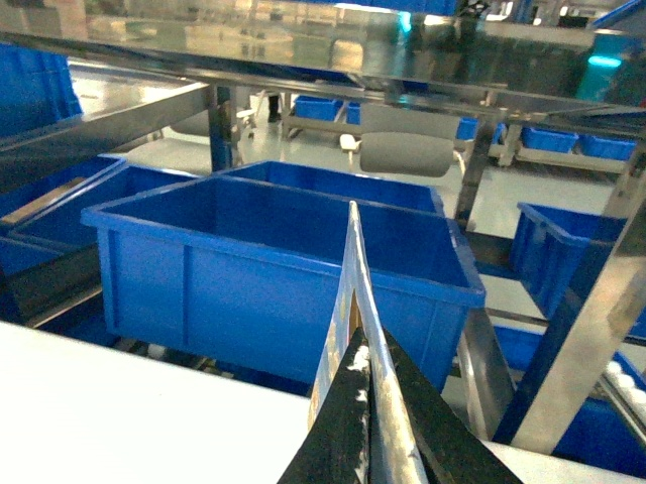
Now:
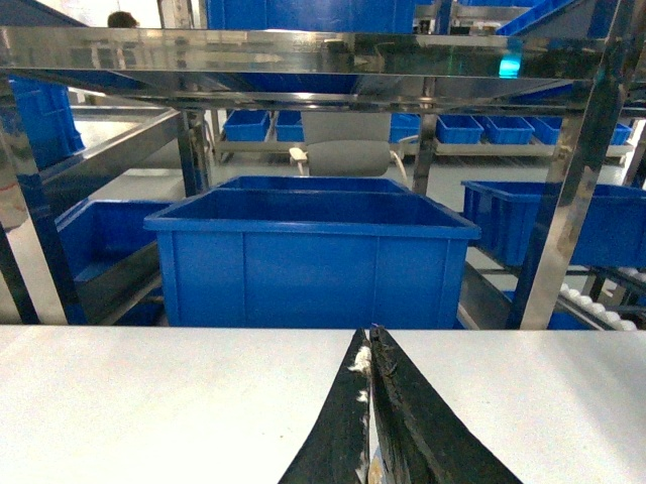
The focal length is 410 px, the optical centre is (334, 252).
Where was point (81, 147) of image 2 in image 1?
[78, 113]
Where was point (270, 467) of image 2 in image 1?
out of view
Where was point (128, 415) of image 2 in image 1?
out of view
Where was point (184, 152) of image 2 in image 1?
[212, 127]
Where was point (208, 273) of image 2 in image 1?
[146, 284]
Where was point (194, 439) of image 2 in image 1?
out of view
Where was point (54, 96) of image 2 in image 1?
[45, 55]
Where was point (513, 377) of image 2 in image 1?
out of view
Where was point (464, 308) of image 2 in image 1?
[472, 368]
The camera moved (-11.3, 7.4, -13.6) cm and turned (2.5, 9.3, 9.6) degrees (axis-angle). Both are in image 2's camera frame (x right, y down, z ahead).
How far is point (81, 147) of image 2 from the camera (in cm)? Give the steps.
Same point in image 1: (78, 113)
Lens distortion: small
Without the rotation = (78, 113) rotated by (-2.5, -9.3, -9.6) degrees = (-43, 171)
Shift in x = -43 − 81 = -124 px
Pixels from centre = -43 − 334 = -377 px
Depth = (focal length × move right − pixels from centre × move ahead) ÷ shift = (410 × (-11.3) − (-377) × (-13.6)) ÷ (-124) = (-4633 − 5127.2) ÷ (-124) = -9760.2 ÷ (-124) = 78.7 cm
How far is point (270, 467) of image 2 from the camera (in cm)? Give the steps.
Same point in image 1: out of view, so can't triangulate
Depth ≈ 36.6 cm
